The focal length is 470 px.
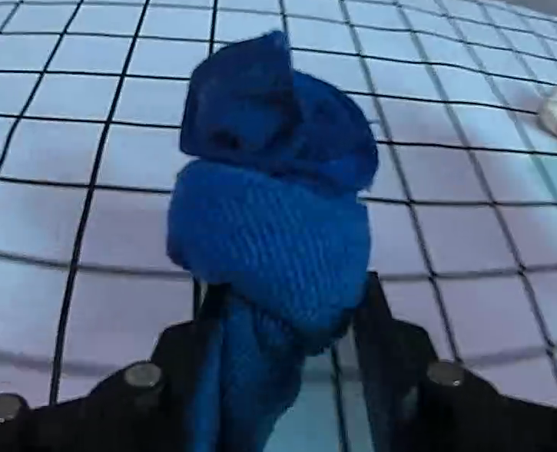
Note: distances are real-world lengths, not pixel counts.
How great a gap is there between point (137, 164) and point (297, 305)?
0.383 ft

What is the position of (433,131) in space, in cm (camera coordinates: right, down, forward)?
(8.2, -4.9, 23.6)

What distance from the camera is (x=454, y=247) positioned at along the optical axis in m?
0.191

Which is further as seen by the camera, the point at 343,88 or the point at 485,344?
the point at 343,88

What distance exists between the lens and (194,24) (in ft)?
0.867

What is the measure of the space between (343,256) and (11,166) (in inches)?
5.94

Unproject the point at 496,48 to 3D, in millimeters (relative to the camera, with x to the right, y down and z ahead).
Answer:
(166, -131, 311)

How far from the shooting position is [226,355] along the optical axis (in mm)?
102

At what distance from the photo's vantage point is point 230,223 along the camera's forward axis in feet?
0.350

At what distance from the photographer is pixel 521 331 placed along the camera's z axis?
0.169m

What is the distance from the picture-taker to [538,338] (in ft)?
0.549

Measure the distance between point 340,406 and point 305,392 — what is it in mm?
12

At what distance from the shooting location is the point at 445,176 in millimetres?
216

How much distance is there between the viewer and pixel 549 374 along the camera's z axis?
15.8 centimetres

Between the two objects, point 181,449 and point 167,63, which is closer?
point 181,449

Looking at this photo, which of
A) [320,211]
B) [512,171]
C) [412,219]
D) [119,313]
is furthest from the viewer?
[512,171]

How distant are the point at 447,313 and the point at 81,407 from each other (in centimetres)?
13.9

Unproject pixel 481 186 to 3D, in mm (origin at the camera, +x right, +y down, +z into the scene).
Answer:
(100, -18, 216)

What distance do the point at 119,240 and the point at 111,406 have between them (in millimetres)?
105

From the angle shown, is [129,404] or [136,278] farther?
[136,278]

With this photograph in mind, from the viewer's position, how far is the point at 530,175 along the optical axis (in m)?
0.227

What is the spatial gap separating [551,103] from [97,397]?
286 mm

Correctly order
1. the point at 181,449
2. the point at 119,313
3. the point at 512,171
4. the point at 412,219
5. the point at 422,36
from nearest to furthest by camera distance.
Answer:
the point at 181,449 < the point at 119,313 < the point at 412,219 < the point at 512,171 < the point at 422,36
